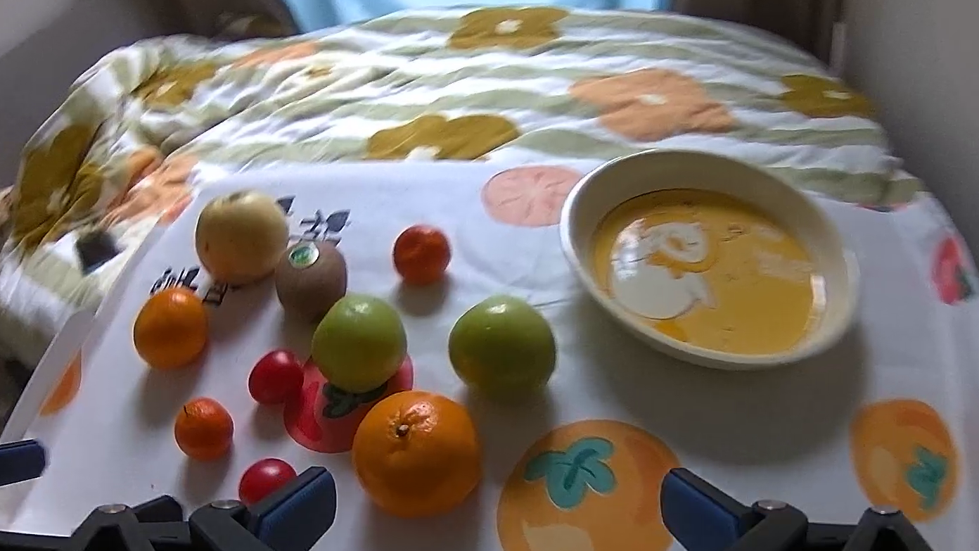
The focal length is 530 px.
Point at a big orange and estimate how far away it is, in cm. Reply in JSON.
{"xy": [416, 453], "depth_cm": 22.2}
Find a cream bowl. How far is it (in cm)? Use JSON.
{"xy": [833, 255], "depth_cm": 30.1}
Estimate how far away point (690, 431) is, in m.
0.264
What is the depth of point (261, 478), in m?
0.241
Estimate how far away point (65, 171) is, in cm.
77.6
